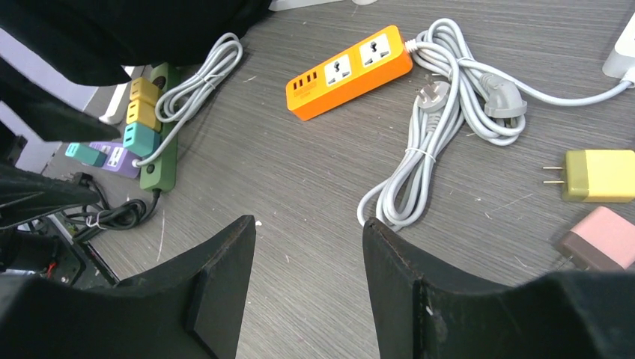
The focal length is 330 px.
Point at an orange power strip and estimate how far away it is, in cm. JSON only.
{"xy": [374, 61], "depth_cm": 36.4}
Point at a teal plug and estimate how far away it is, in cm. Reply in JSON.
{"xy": [80, 152], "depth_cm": 51.5}
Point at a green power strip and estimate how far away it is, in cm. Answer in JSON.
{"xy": [159, 170], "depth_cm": 49.3}
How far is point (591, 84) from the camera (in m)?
0.30
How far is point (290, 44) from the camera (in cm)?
50.1
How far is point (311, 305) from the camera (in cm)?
35.3
